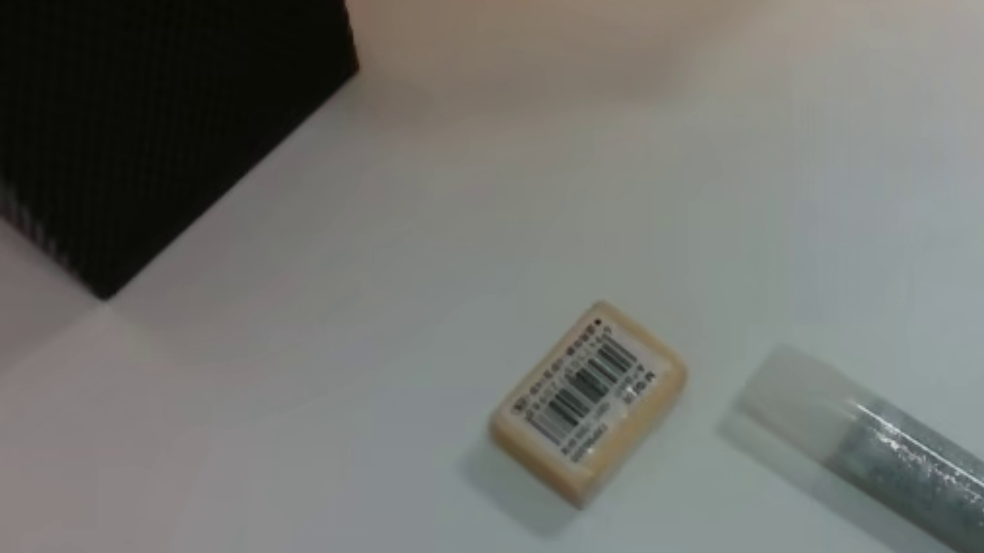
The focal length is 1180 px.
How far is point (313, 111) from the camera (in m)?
0.246
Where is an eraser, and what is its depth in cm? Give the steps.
Position in the image: (571, 422)
Endpoints: (530, 469), (648, 333)
Apparent size = √((648 - 530)² + (469 - 333)²) = 180 px
True size ≈ 3.4 cm
Depth = focal length × true size / apparent size = 1180 × 3.4 / 180 = 22.3 cm
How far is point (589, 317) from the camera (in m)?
0.221
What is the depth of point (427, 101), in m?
0.250
